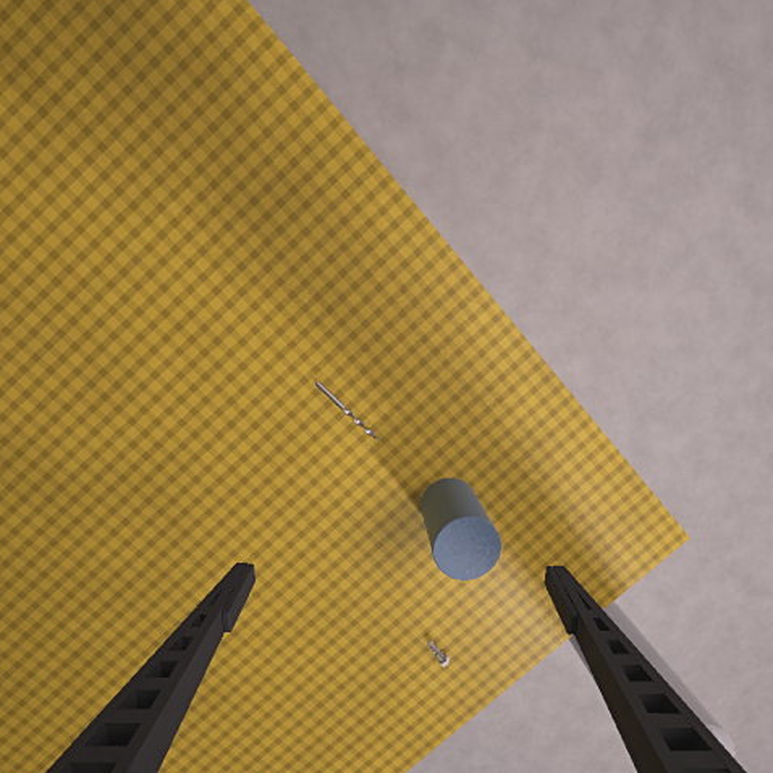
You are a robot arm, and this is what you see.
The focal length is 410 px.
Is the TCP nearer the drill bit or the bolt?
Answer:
The drill bit.
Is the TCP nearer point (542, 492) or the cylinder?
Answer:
The cylinder.
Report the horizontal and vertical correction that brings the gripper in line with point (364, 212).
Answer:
Left: 2.9 cm, up: 14.9 cm.
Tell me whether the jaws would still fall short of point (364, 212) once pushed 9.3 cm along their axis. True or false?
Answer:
True.
